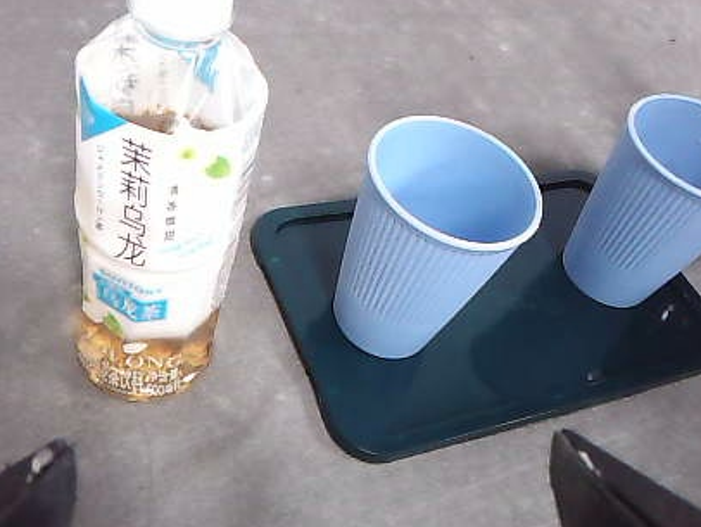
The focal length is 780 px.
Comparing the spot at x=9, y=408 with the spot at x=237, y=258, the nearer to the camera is the spot at x=9, y=408.
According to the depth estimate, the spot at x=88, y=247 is twenty-nine centimetres from the camera.
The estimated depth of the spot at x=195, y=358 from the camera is thirty-five centimetres.
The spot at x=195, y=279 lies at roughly thirty centimetres from the camera.
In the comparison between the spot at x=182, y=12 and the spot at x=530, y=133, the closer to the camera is the spot at x=182, y=12.
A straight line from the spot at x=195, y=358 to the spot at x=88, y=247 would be eight centimetres long.
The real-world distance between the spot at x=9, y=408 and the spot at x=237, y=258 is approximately fourteen centimetres.
